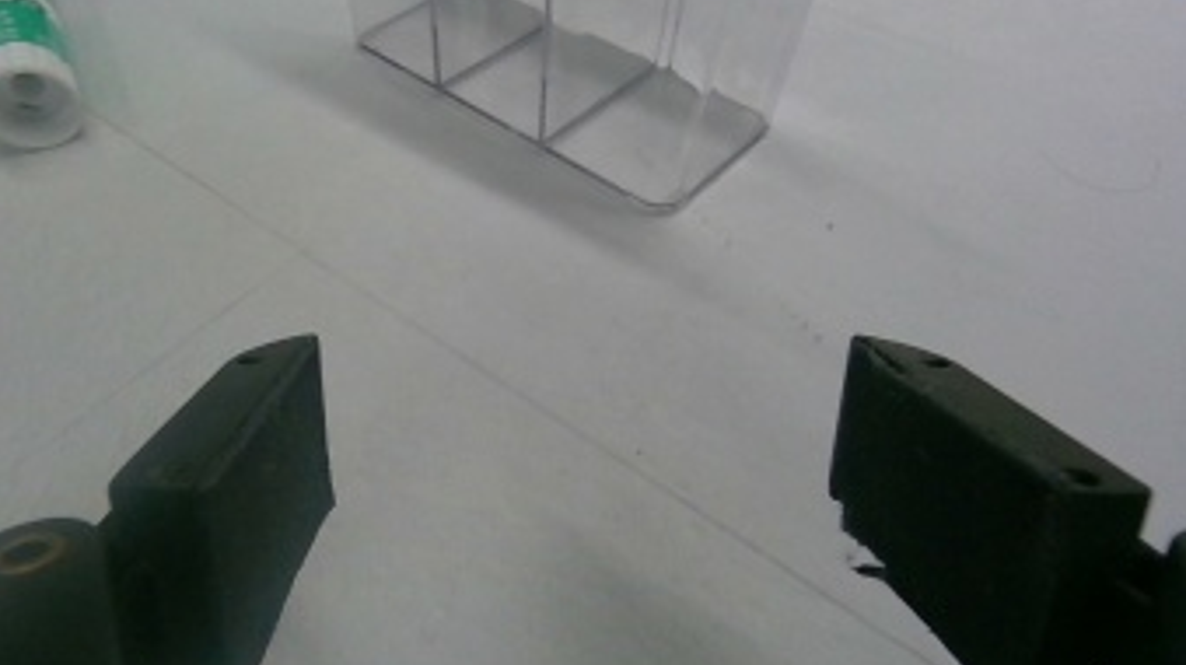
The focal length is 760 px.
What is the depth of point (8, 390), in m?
0.164
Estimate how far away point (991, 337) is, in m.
0.178
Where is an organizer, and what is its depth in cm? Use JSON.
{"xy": [610, 33], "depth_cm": 17.5}
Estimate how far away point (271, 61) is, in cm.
24.5
